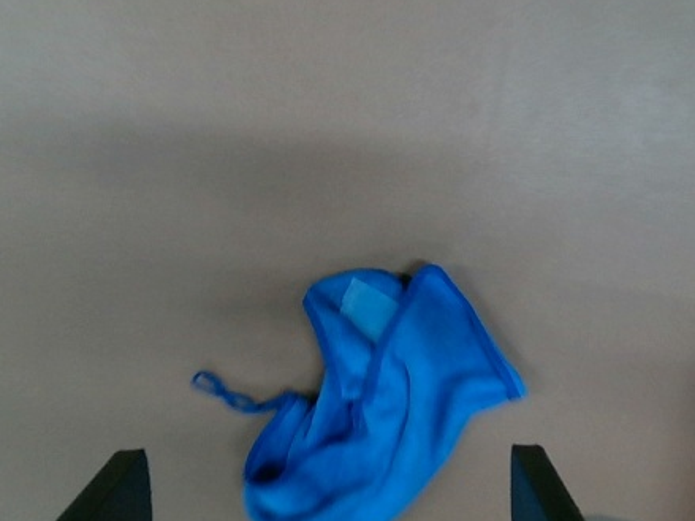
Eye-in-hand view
Q1. Find the distance between the spot at (22, 273) and the camera.
(A) 84 centimetres (B) 18 centimetres (C) 182 centimetres (D) 39 centimetres
A1. D

Q2. Find the distance between the rag located at (326, 479) and the camera.
(A) 35 centimetres (B) 77 centimetres (C) 167 centimetres
A2. A

Q3. Find the distance between the spot at (472, 334) and the camera.
(A) 19 centimetres (B) 10 centimetres (C) 34 centimetres (D) 62 centimetres
A3. C

Q4. Find the distance between the spot at (228, 152) and the camera.
(A) 35 centimetres (B) 21 centimetres
A4. A

Q5. Find the distance between the spot at (543, 201) and the camera.
(A) 22 centimetres (B) 49 centimetres (C) 33 centimetres
A5. C

Q6. Find the distance between the spot at (553, 477) and the camera.
(A) 13 centimetres (B) 45 centimetres (C) 24 centimetres (D) 7 centimetres
A6. A

